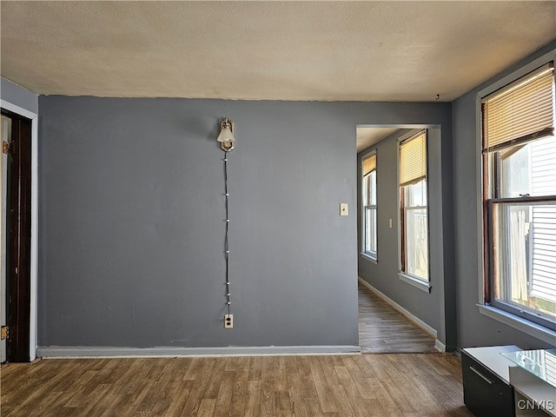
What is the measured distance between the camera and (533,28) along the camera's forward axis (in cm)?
209

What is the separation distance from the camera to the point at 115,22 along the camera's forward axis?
2016 mm

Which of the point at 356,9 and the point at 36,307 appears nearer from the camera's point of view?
the point at 356,9

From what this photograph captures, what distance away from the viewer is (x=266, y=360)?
10.6ft

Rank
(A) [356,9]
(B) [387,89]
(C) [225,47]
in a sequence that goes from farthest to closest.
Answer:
(B) [387,89] → (C) [225,47] → (A) [356,9]

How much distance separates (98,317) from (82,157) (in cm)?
145

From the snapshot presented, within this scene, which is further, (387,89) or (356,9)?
(387,89)

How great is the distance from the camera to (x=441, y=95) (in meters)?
3.28

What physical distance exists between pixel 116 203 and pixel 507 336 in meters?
3.33

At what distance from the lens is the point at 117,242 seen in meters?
3.33

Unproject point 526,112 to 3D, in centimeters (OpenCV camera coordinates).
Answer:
(169, -65, 252)

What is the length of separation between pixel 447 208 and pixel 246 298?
2052 mm

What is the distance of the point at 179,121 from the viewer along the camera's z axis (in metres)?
3.38

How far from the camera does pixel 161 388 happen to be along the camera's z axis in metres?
2.70

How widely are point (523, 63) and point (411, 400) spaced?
2426mm

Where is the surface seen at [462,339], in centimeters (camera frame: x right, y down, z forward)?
(164, 116, 328)

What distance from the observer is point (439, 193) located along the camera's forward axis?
142 inches

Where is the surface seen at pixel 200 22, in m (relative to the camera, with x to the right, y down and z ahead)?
(-0.42, -1.02, 2.01)

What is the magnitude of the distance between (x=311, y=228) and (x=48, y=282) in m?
2.41

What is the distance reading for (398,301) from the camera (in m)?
4.91

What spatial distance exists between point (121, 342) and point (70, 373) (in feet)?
1.48

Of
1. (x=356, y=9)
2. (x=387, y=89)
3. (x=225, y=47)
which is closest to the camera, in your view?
(x=356, y=9)

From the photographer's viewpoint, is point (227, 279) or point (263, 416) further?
point (227, 279)
